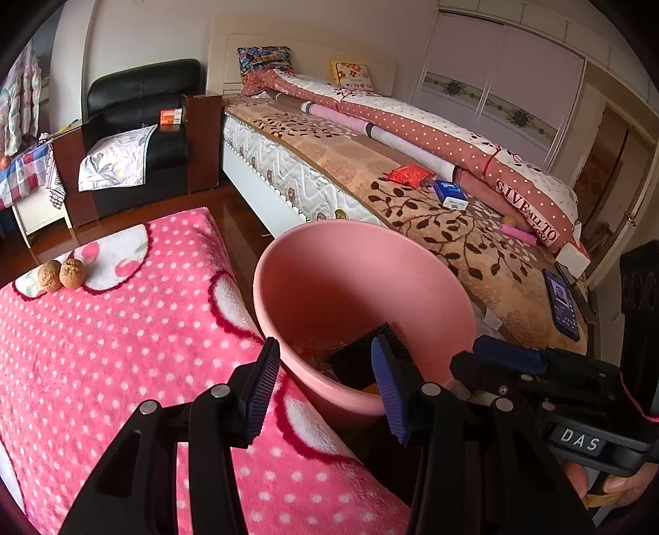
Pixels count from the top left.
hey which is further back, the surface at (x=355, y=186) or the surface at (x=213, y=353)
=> The surface at (x=355, y=186).
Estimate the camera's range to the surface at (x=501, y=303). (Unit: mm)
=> ~320 mm.
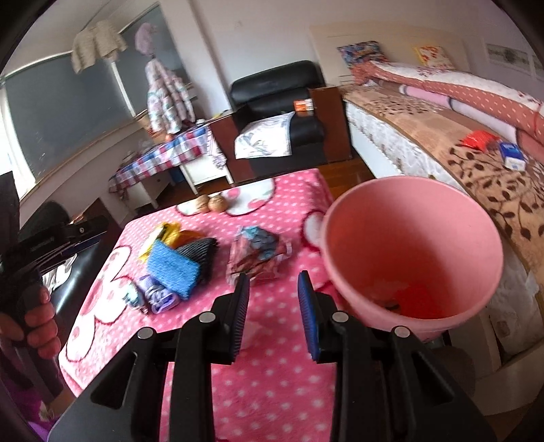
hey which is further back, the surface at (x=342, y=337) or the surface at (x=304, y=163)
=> The surface at (x=304, y=163).
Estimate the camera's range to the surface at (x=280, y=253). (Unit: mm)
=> ~247 mm.
